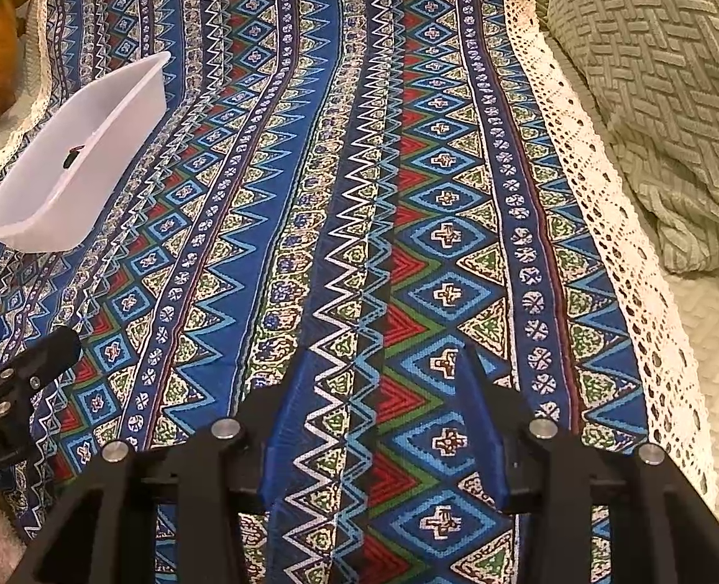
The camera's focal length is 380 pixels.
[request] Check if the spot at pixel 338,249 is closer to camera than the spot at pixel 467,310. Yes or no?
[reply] No
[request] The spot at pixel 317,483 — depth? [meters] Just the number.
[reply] 0.147
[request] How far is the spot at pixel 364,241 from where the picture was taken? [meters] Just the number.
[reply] 0.209
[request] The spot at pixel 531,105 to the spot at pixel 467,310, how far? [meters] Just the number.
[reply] 0.191
